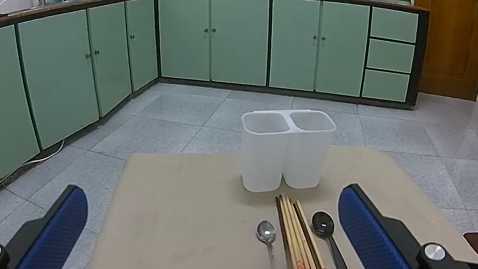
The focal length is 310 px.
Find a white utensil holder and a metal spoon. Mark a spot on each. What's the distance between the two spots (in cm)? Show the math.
White utensil holder: pixel (282, 143), depth ~ 46.4 cm
Metal spoon: pixel (265, 230), depth ~ 41.8 cm
Offset across the image ~ 12.9 cm
Depth offset = 46.4 - 41.8 = 4.6 cm
Total distance = sqrt(offset across the image**2 + depth offset**2) = sqrt(12.9**2 + 4.6**2) = 13.7 cm
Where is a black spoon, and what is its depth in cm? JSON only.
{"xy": [323, 224], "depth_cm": 40.9}
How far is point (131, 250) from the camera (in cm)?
38.8
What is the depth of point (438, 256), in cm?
6.1
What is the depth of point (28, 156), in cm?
135.3
